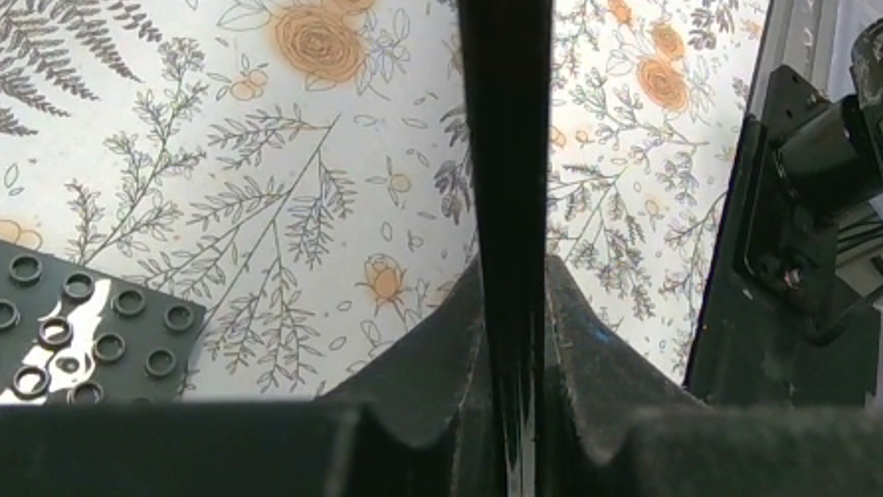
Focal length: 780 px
(1) If you stood opposite the camera facing the lens, which side is the dark perforated plate @ (30, 333) on, left or right?
Solution: Right
(2) Which side of the photo is the dark perforated plate @ (30, 333) on, left or right?
Solution: Left
